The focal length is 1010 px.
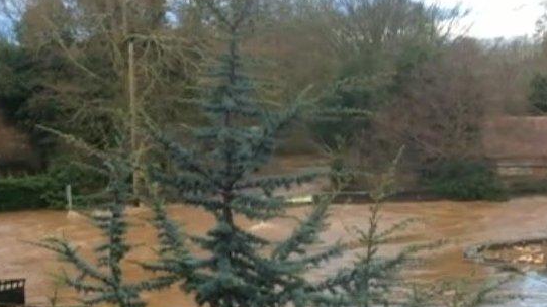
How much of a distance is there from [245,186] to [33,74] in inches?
1326

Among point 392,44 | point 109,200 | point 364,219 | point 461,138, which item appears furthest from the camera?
point 392,44

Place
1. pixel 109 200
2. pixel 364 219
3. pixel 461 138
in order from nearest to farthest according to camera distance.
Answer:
pixel 109 200, pixel 364 219, pixel 461 138

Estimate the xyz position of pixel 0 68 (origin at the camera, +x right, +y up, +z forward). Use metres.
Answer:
(-10.00, 3.13, 36.89)

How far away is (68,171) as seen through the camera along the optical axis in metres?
34.6

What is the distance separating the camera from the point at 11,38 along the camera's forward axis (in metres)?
41.3

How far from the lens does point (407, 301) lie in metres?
4.58

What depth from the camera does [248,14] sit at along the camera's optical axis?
14.3 feet

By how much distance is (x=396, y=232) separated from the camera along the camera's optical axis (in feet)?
15.7

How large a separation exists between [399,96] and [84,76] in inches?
443

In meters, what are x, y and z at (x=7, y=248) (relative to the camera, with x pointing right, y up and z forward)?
(-6.98, -2.51, 26.29)

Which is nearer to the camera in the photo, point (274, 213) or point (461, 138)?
point (274, 213)

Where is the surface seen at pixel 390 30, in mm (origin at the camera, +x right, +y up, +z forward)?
(5164, 5410, 45051)

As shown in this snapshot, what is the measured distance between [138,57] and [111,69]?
122cm

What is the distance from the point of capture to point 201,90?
4564 millimetres

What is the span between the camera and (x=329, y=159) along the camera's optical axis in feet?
17.9

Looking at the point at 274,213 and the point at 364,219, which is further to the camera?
the point at 364,219

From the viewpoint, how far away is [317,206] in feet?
14.8

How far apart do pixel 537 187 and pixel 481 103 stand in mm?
4388

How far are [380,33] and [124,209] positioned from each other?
4130cm

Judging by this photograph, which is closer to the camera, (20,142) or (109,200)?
(109,200)

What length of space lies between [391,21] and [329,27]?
10.7ft

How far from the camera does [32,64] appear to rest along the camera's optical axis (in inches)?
1452
